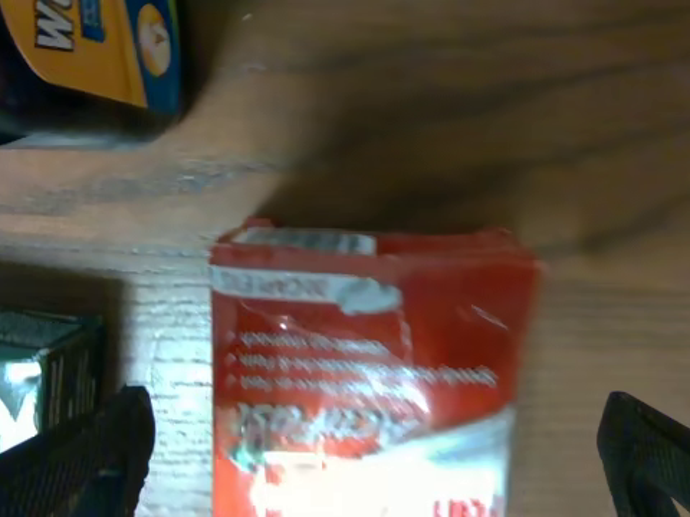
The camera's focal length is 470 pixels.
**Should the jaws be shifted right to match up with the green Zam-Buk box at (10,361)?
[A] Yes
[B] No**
B

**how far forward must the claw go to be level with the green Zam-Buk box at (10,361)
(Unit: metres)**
0.018 metres.

